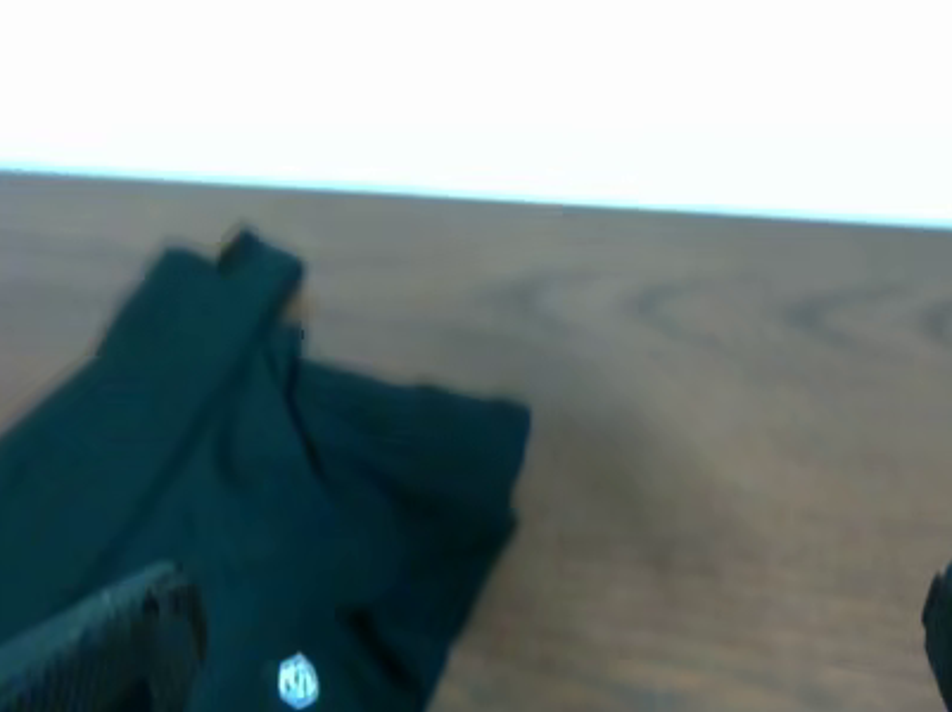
(1) How far is the dark garment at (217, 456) from where the fingertips are? Round it. Use a full sentence.
Solution: The dark garment sits 15 inches from the gripper's fingertips.
(2) Compute the left/right, up/down and forward/back components of the move to the small white logo, in the hand frame. Round it. Use a full sentence.
Solution: To bring the fingertips to the small white logo, the gripper must move 5 inches left, 8 inches down and 6 inches forward.
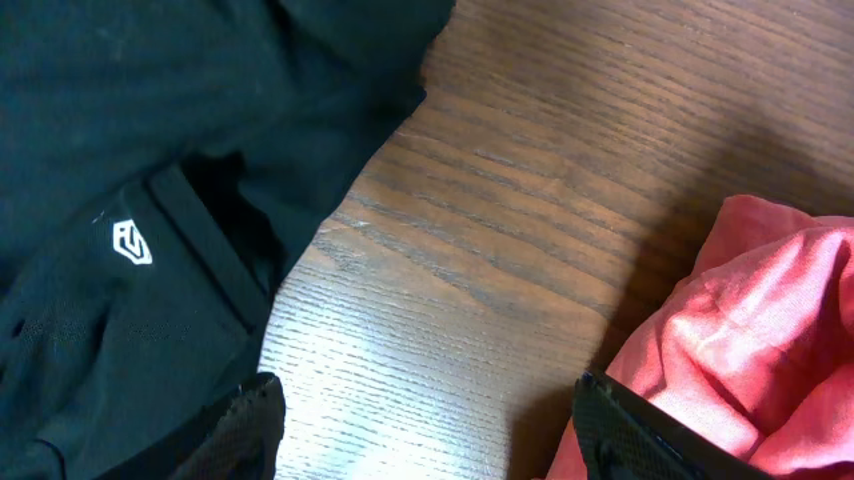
(3) How far is the small white logo from where the fingertips are? Round it. Use a full sentence.
Solution: The small white logo sits 5 inches from the gripper's fingertips.
(4) Compute the left/right, up/down and forward/back components of the move to the dark garment at (200, 114), in the hand frame. Round it. Use a full sentence.
Solution: To bring the fingertips to the dark garment at (200, 114), the gripper must move 4 inches left, 2 inches up and 5 inches forward.
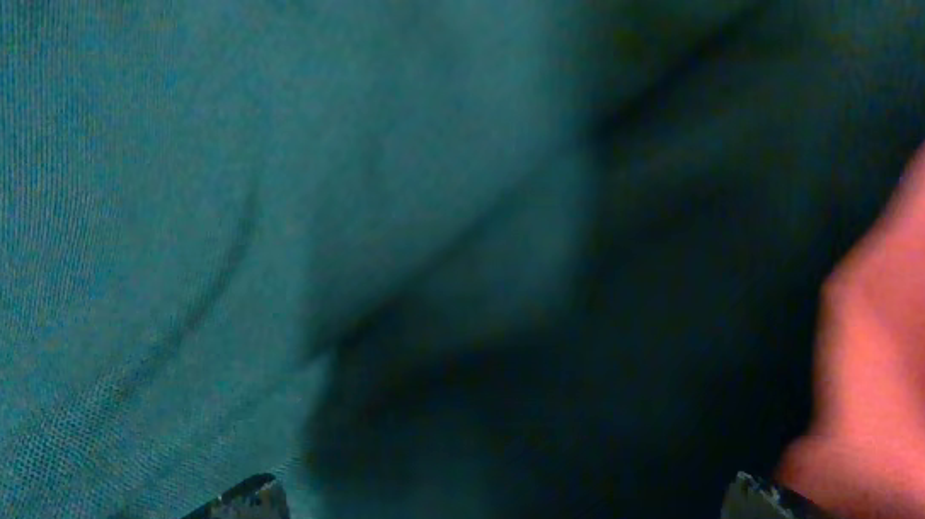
(5) How far is the red cloth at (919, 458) from where the fingertips are? Round it. Use a full sentence.
Solution: The red cloth sits 3 inches from the gripper's fingertips.
